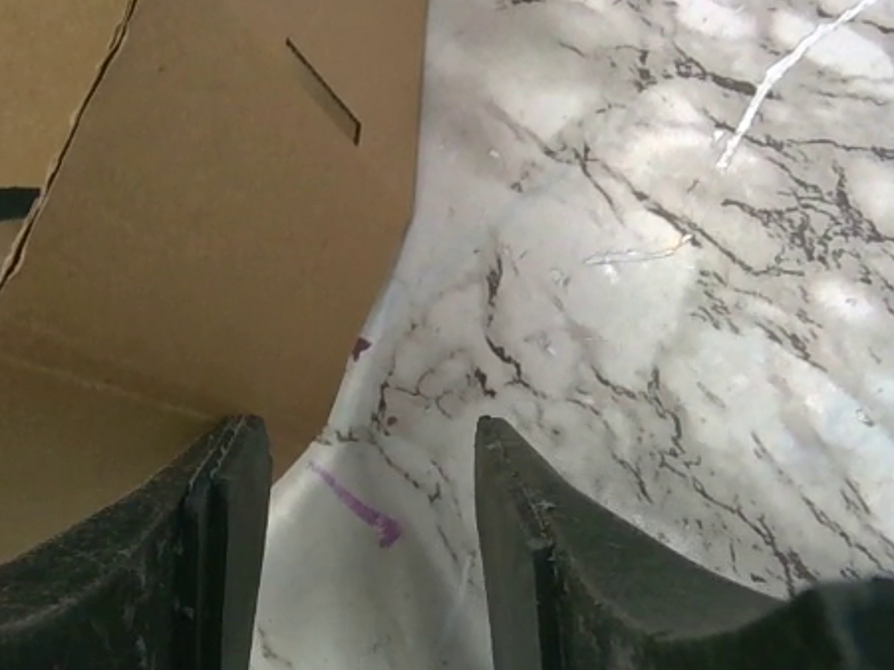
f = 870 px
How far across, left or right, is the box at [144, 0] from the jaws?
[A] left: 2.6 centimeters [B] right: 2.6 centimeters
[A] left: 2.6 centimeters

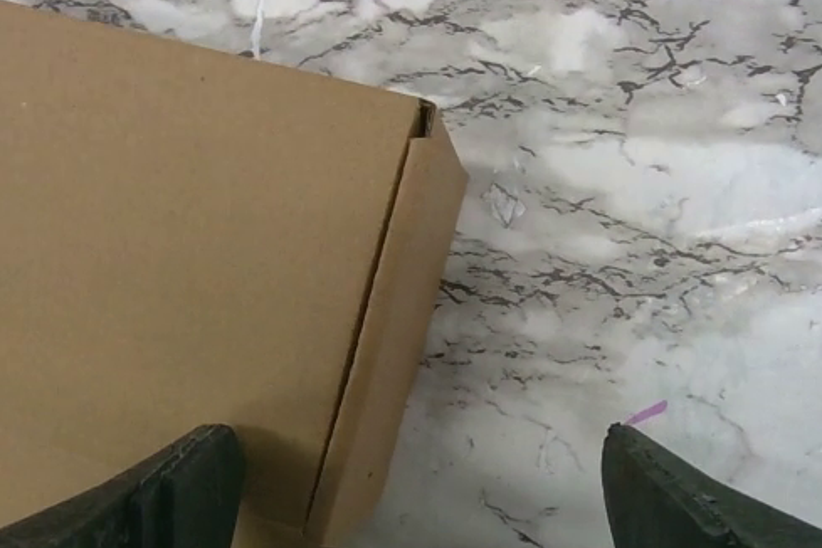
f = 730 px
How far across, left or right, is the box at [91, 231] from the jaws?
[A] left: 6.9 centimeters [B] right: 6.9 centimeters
[A] left: 6.9 centimeters

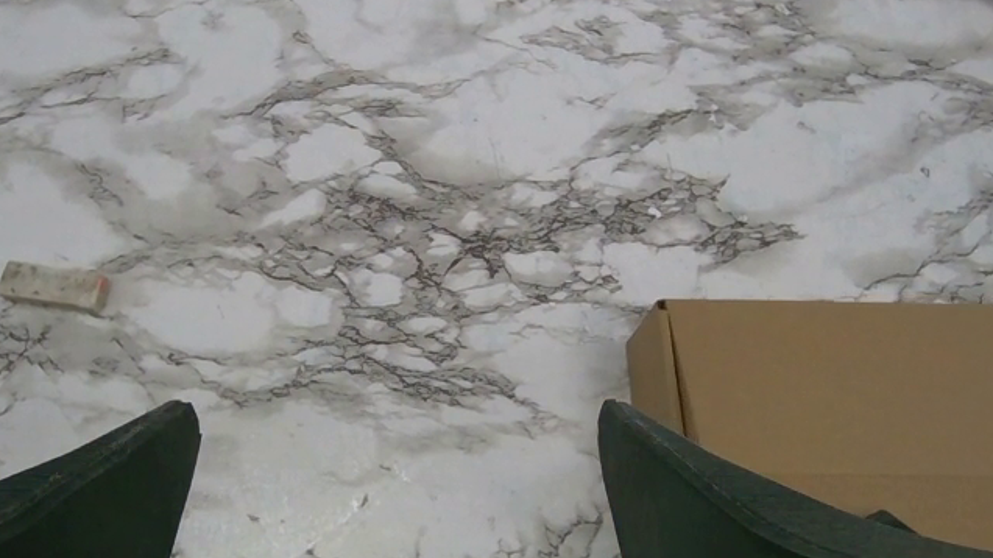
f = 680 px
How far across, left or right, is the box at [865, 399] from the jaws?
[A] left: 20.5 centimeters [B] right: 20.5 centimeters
[B] right: 20.5 centimeters

